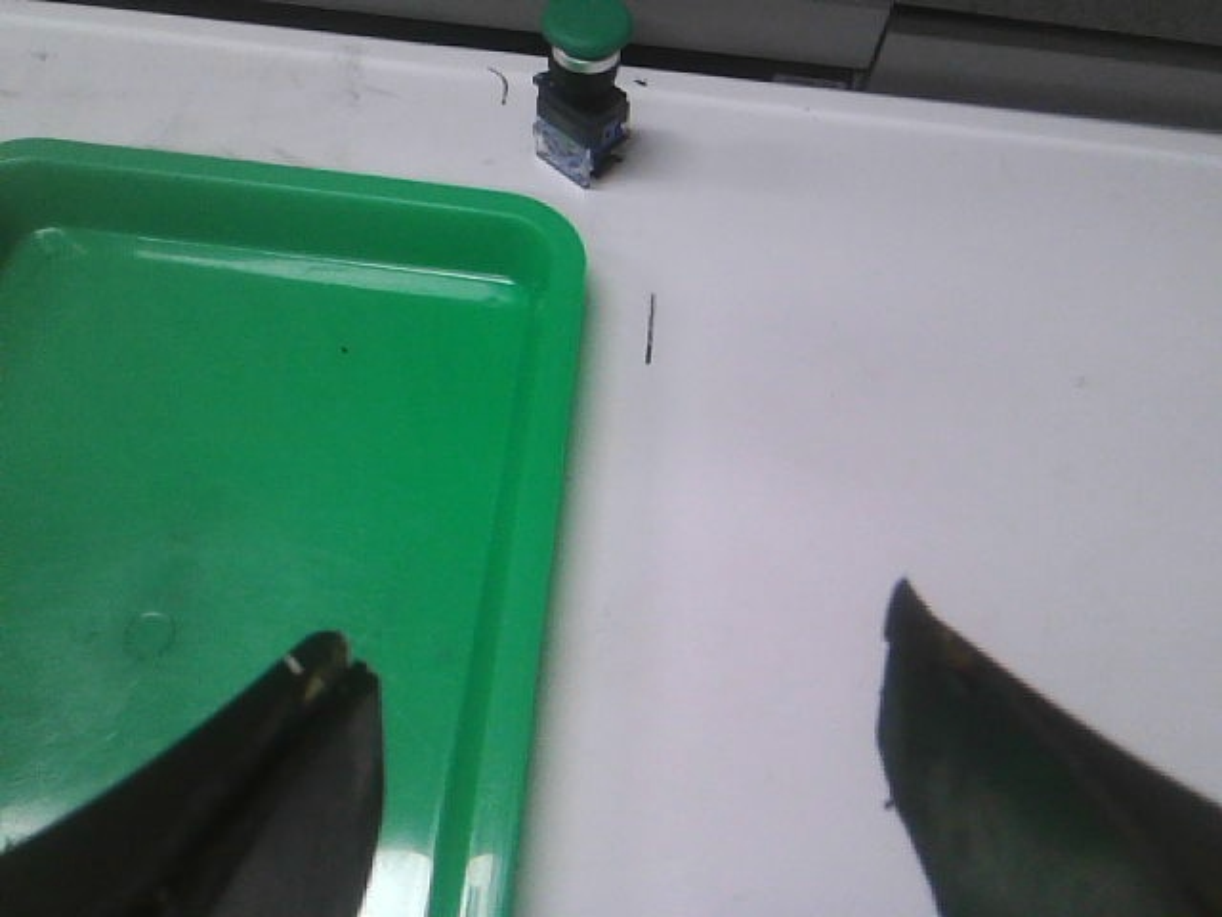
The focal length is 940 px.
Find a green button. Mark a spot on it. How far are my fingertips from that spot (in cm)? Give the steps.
Where the fingertips would meet: at (629, 694), depth ≈ 11.7 cm
Green button: at (579, 33), depth ≈ 38.6 cm
Ahead = object depth − fingertip depth = 38.6 − 11.7 = 26.9 cm
Right of the fingertips ≈ -1.4 cm
Down from the fingertips ≈ -19.6 cm
Straight-line distance = √(ahead² + right² + down²) = √(26.9² + (-1.4)² + (-19.6)²) = 33.3 cm
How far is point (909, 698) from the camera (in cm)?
10.4
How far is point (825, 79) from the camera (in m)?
0.501
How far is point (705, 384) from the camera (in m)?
0.390
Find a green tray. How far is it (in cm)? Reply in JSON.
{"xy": [287, 383], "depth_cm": 37.2}
